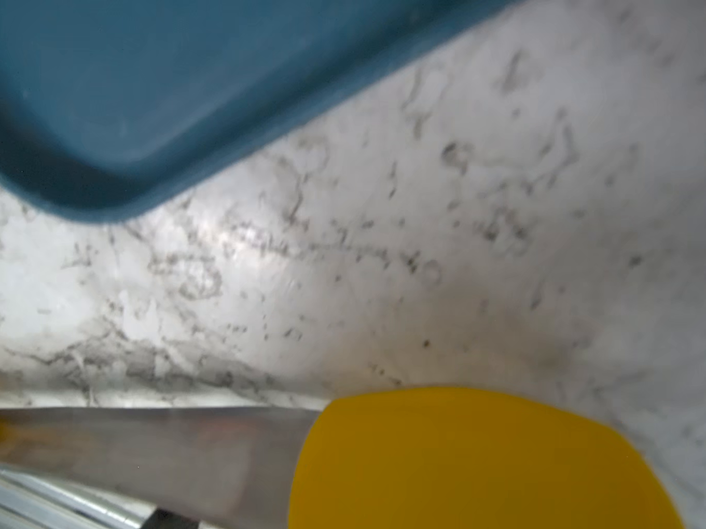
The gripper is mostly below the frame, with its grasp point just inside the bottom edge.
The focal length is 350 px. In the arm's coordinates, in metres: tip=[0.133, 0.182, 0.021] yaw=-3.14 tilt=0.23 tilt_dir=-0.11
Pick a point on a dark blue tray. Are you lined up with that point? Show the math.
Dark blue tray: pixel (102, 102)
Spot straight below the gripper: (322, 459)
Offset right in the picture ≈ -0.049 m
Offset up in the picture ≈ 0.090 m
Picture right, in the arm's axes = (cos(yaw), sin(yaw)) = (cos(-3.14), sin(-3.14)) = (-1.000, -0.002)
Picture up, in the arm's axes = (-sin(yaw), cos(yaw)) = (0.002, -1.000)
Move = offset right · picture right + offset up · picture up = -0.049 · (-1.000, -0.002) + 0.090 · (0.002, -1.000) = (0.049, -0.090) m
Goal = tip + move = (0.133, 0.182) + (0.049, -0.090) = (0.182, 0.092) m
Length of the move = √(0.049² + (-0.090)²) = 0.102 m
Lined up (within 0.02 m)? 0.102 ≥ 0.02, so no
